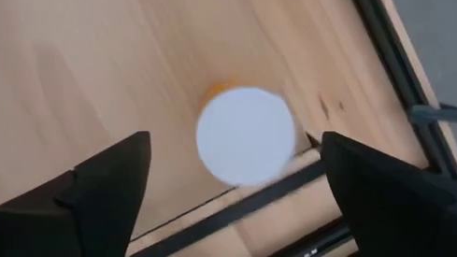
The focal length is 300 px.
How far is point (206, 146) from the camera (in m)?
0.14
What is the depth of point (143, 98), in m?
0.20
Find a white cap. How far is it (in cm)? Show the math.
Position in the image: (247, 135)
Endpoints: (243, 186), (248, 86)
Span in pixels = sqrt((248 - 243)^2 + (186 - 86)^2) = 100 px
Physical span: about 4.6 cm
Depth = focal length * physical span / span in pixels = 300 * 4.6 / 100 = 13.8 cm
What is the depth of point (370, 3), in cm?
32.5
